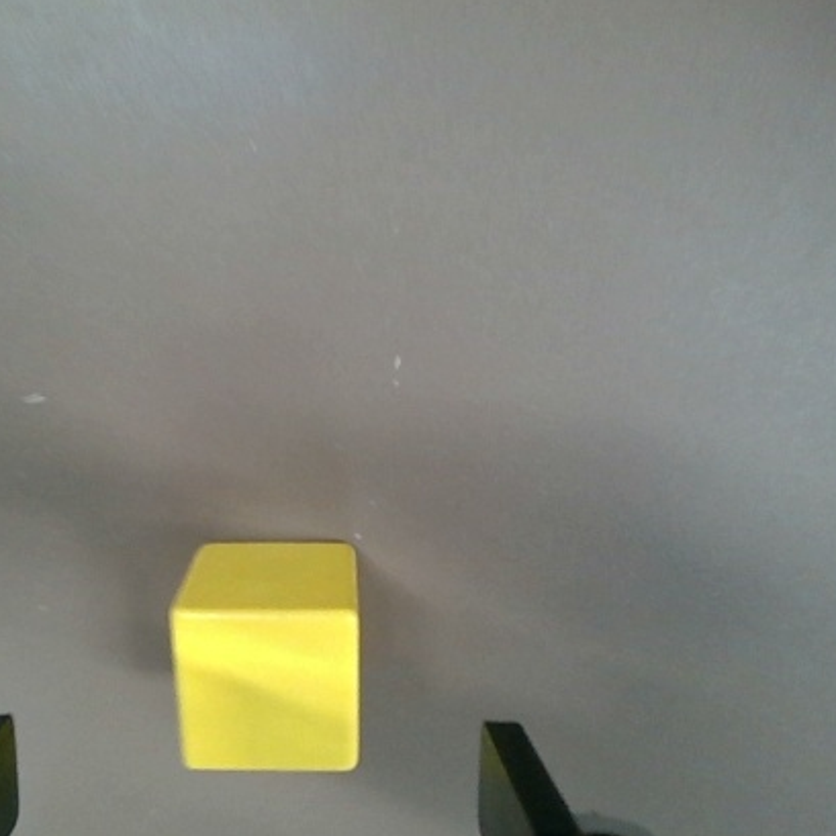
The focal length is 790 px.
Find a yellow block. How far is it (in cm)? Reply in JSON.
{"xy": [264, 612], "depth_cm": 21.2}
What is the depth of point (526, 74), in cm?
21.3
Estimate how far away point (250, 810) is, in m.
0.28
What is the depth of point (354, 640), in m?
0.21
